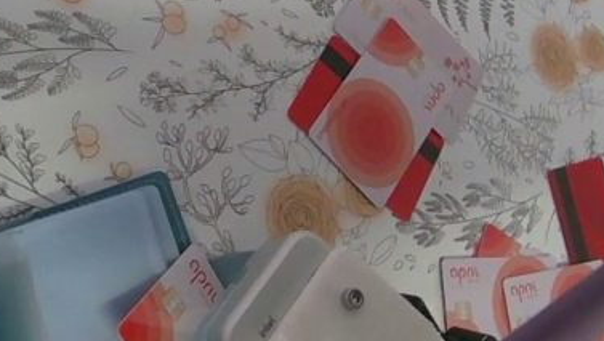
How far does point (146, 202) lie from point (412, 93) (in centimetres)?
16.5

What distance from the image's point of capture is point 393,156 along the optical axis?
35.7 cm

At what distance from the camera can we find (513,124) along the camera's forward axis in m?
0.416

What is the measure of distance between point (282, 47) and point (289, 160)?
5.4cm

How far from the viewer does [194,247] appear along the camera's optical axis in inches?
10.86

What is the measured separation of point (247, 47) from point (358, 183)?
0.084 m

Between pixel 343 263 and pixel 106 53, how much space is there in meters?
0.148

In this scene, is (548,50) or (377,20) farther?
(548,50)

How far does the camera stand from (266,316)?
0.573 feet

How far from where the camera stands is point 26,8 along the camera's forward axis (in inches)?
10.15

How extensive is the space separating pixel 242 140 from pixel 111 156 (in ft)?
0.207

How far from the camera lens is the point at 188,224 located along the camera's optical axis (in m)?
0.286

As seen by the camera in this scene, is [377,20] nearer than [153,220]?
No

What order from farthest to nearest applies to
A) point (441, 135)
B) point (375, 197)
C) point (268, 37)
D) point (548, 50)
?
point (548, 50)
point (441, 135)
point (375, 197)
point (268, 37)

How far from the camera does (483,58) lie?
411 millimetres

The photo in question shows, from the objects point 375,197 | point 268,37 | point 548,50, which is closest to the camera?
point 268,37

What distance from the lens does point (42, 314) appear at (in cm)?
23.3

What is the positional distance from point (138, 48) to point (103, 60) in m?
0.017

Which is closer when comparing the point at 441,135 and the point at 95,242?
the point at 95,242

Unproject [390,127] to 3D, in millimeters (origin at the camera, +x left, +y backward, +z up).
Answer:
(-42, -359, 22)

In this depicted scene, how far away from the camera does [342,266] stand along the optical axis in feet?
0.598

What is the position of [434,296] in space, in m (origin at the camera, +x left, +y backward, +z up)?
(-0.063, -0.361, -0.062)

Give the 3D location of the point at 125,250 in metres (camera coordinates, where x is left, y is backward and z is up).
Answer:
(0.066, -0.254, -0.030)
